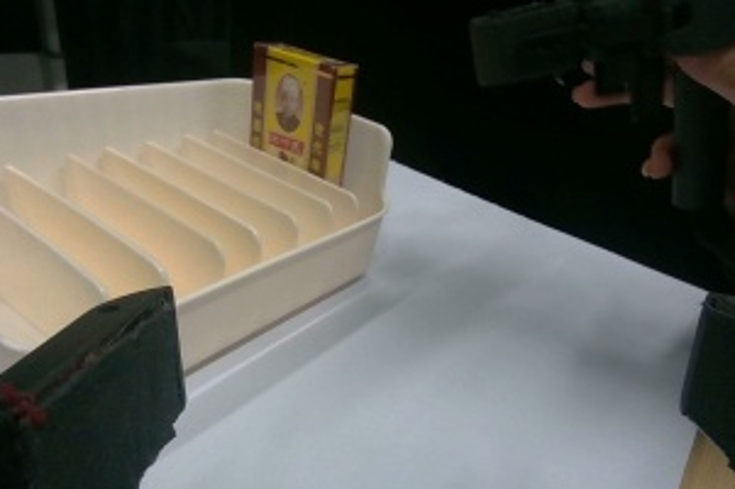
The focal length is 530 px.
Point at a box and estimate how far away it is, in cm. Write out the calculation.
Location: (301, 101)
Endpoints: (292, 161), (306, 52)
Span in the image = √((306 − 292)² + (161 − 52)²) = 110 px
Actual span ≈ 6.3 cm
Depth = focal length × actual span / span in the image = 530 × 6.3 / 110 = 30.4 cm
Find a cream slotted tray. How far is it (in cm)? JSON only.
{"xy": [57, 201], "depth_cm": 24.2}
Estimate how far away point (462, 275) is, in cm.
38.2
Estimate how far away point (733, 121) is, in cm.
24.8
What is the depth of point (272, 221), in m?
0.272
